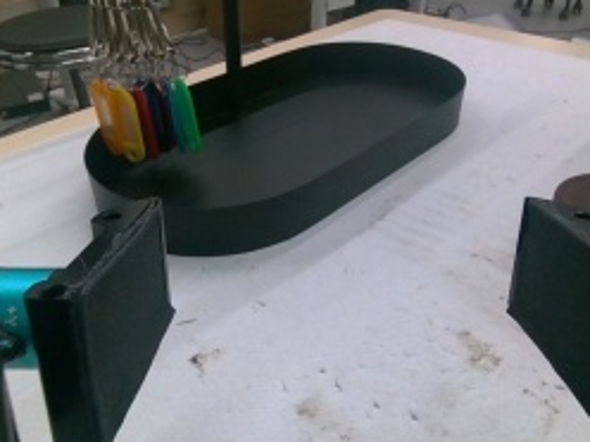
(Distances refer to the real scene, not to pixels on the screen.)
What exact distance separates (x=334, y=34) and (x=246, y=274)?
45.9 cm

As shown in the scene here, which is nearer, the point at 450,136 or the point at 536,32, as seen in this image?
the point at 450,136

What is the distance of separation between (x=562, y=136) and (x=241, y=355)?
0.292 metres

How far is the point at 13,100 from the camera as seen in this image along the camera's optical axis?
6.424 ft

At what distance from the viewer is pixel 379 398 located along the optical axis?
0.643ft

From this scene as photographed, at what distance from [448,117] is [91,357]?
33.4cm

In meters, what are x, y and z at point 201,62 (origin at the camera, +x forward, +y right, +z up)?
(2.369, -0.431, 0.724)

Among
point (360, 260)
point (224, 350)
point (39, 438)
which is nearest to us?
point (39, 438)

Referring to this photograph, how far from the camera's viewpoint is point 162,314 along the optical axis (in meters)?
0.099

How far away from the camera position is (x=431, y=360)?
8.28 inches

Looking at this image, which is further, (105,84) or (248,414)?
(105,84)

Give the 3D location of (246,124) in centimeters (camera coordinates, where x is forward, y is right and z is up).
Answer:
(39.4, -3.7, 7.3)

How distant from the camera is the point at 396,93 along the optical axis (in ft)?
1.440

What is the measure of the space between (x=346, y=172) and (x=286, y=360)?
12.0 cm

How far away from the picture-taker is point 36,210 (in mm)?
305

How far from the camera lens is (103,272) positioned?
0.246 ft

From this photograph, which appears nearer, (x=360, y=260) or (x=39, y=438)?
(x=39, y=438)

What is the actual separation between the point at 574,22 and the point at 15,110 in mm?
2811

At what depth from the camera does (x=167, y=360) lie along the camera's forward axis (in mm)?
213

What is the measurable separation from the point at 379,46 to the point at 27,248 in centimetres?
32.5

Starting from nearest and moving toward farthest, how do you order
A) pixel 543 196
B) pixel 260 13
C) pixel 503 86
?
pixel 543 196 → pixel 503 86 → pixel 260 13

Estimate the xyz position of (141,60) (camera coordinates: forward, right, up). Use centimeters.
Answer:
(28.7, -8.5, 8.9)

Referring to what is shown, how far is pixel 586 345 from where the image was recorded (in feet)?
0.273
